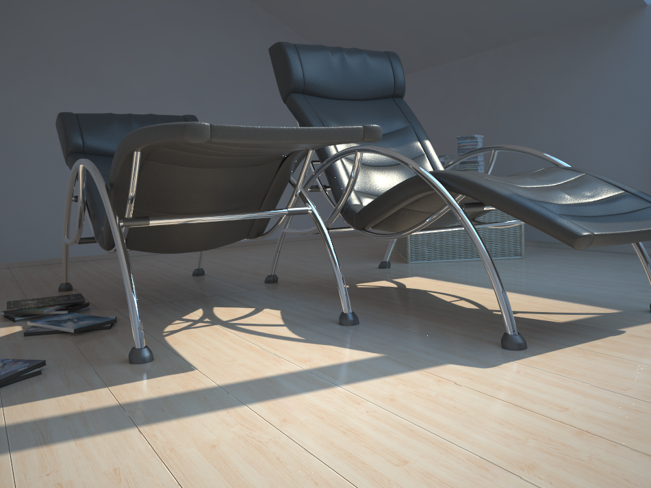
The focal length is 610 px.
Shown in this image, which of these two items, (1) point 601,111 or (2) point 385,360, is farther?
(1) point 601,111

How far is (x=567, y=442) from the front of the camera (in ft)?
3.83

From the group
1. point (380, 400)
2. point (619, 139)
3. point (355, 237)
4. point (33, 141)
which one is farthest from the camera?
point (355, 237)

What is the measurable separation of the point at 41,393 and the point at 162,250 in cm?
101

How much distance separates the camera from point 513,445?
117 centimetres

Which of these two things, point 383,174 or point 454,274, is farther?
point 454,274

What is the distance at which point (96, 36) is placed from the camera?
4792mm

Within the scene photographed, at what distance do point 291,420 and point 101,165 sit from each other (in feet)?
6.79

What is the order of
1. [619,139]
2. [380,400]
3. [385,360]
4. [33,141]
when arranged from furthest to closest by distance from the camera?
1. [33,141]
2. [619,139]
3. [385,360]
4. [380,400]

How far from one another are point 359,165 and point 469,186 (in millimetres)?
602

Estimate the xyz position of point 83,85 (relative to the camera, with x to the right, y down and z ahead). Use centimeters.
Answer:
(-190, -124, 476)

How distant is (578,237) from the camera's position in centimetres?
171

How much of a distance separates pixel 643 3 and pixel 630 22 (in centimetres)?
13

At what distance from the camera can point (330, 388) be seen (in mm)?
1540

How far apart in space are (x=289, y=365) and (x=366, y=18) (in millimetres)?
3912

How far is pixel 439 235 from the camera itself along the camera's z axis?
12.6ft

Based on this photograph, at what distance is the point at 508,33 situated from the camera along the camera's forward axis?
14.6ft

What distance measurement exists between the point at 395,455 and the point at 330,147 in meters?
1.90

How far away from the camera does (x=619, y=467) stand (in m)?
1.06

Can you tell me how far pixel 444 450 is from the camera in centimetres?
116

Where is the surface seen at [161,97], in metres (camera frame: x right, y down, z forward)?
(-1.37, -1.22, 5.08)

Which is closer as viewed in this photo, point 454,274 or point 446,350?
point 446,350

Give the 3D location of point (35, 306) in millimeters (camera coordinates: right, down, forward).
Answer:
(-1243, 270, 2598)
